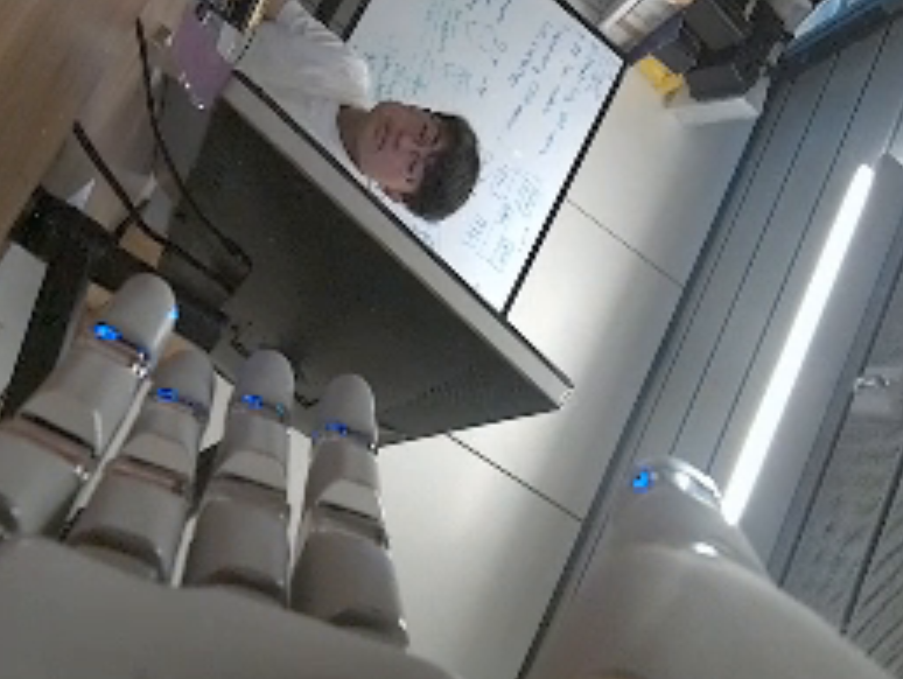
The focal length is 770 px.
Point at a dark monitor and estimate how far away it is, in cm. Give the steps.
Pixel: (351, 299)
Edges: (187, 174), (452, 428)
Size in the image = √((452 - 187)² + (428 - 174)²) = 367 px
Actual size ≈ 34.1 cm
Distance = focal length × actual size / size in the image = 770 × 34.1 / 367 = 71.5 cm
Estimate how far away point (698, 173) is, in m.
2.868
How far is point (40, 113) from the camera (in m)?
0.481
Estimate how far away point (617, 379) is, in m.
2.732
